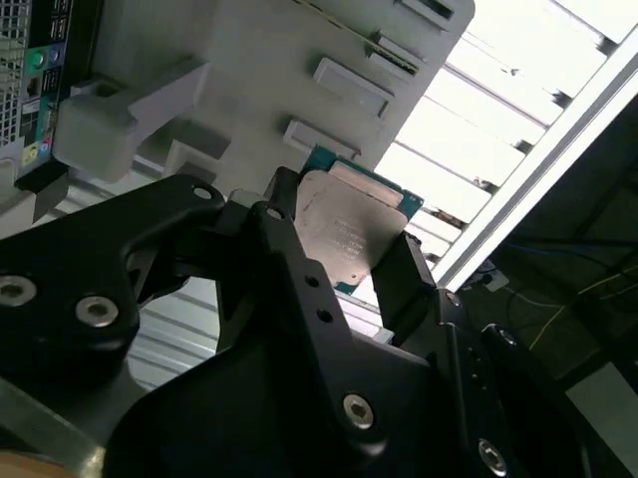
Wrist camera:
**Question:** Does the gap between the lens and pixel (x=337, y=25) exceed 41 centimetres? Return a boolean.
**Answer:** False

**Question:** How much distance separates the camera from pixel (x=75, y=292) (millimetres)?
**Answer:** 64 millimetres

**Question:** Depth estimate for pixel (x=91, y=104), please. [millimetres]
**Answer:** 161 millimetres

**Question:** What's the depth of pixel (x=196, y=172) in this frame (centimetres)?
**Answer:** 30.8 centimetres

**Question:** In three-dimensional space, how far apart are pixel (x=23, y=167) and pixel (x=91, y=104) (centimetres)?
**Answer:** 16.4 centimetres

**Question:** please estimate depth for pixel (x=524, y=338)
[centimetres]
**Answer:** 151.7 centimetres

